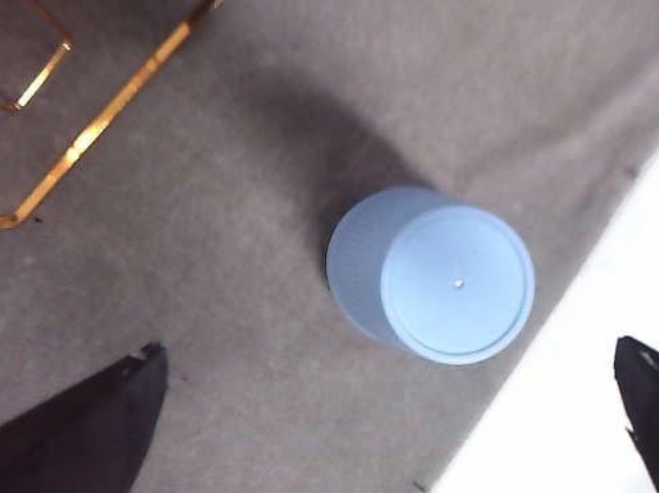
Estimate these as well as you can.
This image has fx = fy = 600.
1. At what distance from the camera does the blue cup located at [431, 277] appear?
It's roughly 213 mm from the lens.
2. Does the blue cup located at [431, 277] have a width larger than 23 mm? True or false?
True
